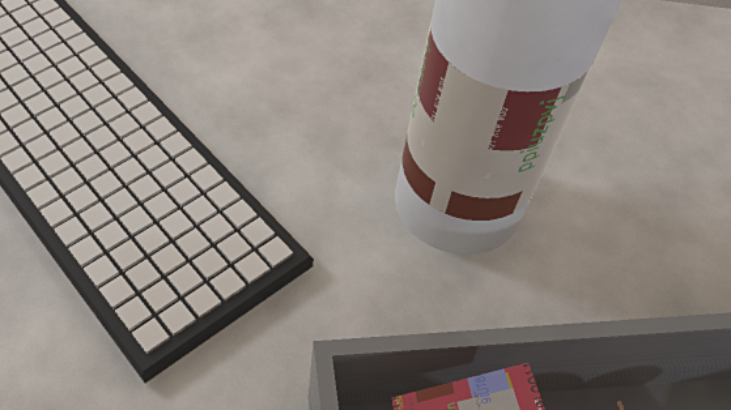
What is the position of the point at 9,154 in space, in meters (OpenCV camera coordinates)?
(-0.248, -0.035, 0.515)

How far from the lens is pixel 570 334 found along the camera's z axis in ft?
1.350

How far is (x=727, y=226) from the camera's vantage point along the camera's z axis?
0.558 m

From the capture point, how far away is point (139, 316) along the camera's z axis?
17.89 inches

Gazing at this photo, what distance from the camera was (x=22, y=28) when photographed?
593mm

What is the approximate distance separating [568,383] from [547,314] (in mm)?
54

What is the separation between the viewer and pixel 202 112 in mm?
576

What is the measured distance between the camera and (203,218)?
500 millimetres

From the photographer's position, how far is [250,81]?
1.966 ft

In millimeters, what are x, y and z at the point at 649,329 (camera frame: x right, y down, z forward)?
(145, 64, 418)

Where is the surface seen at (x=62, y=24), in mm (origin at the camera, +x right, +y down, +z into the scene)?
(-244, -146, 598)

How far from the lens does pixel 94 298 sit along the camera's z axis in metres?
0.462

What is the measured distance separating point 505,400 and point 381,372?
74 millimetres

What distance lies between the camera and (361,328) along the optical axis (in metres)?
0.484

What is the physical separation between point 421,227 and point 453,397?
0.524 feet
